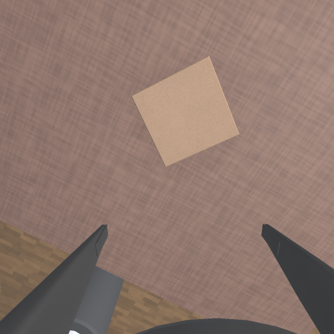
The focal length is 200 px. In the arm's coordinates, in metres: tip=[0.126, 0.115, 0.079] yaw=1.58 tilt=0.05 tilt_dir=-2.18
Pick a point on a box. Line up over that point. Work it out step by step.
Box: at (186, 112)
Spot straight below the gripper: (181, 182)
Offset right in the picture ≈ 0.004 m
Offset up in the picture ≈ 0.081 m
Picture right, in the arm's axes = (cos(yaw), sin(yaw)) = (cos(1.58), sin(1.58)) = (-0.009, 1.000)
Picture up, in the arm's axes = (-sin(yaw), cos(yaw)) = (-1.000, -0.009)
Move = offset right × picture right + offset up × picture up = 0.004 × (-0.009, 1.000) + 0.081 × (-1.000, -0.009) = (-0.081, 0.003) m
New position = tip + move = (0.126, 0.115) + (-0.081, 0.003) = (0.045, 0.118) m
Distance to move = √((-0.081)² + 0.003²) = 0.081 m
Lined up already (within 0.02 m)? 0.081 ≥ 0.02, so no
